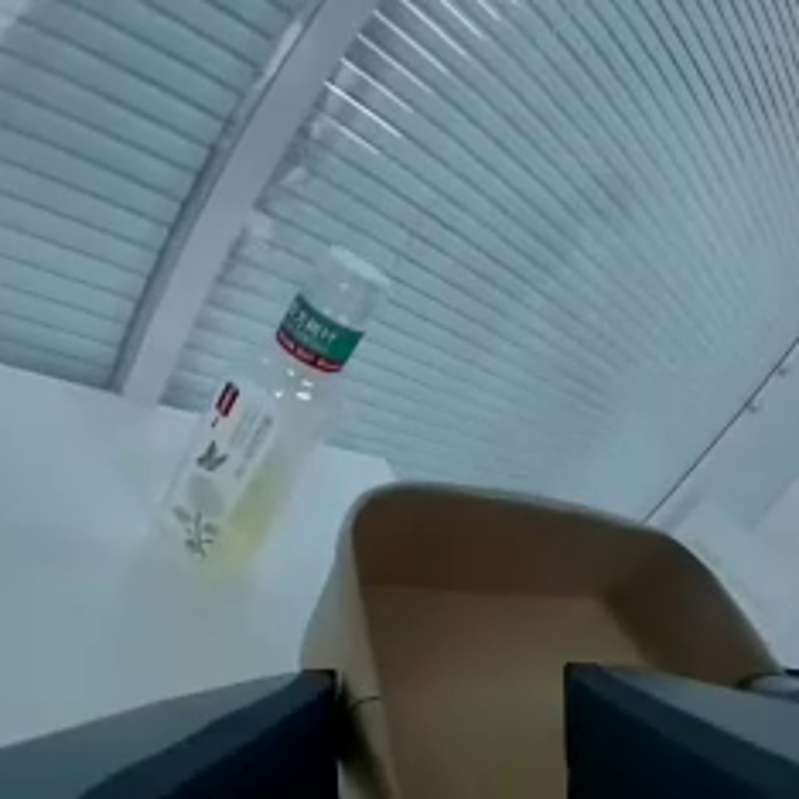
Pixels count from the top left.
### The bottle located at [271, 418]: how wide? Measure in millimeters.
About 53 mm

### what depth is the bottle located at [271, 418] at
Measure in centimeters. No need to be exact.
About 25 cm

